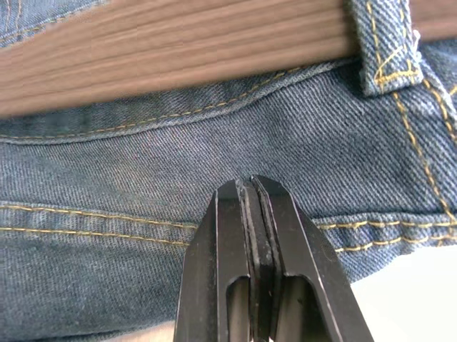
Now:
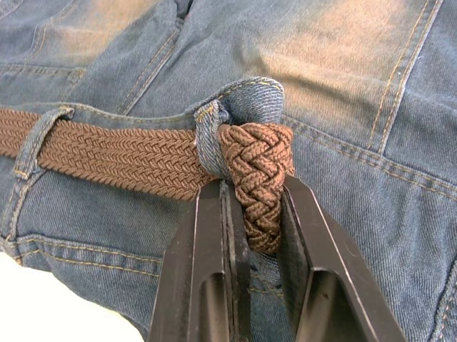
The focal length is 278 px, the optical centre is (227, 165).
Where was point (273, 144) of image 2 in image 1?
moved
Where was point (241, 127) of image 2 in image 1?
moved
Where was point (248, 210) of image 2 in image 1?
moved
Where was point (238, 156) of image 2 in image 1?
moved
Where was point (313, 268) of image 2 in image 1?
on the gripper
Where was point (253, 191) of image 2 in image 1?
moved
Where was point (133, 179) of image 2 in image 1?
moved
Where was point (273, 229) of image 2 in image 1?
moved
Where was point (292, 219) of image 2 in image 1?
on the gripper
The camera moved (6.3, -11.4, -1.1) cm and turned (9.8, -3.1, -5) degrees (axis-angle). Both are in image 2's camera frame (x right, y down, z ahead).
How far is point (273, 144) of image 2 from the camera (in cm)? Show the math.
Same point in image 1: it moved, so can't triangulate
Estimated depth ≈ 7.7 cm
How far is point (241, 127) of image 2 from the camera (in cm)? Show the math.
Same point in image 1: it moved, so can't triangulate
Estimated depth ≈ 8.1 cm
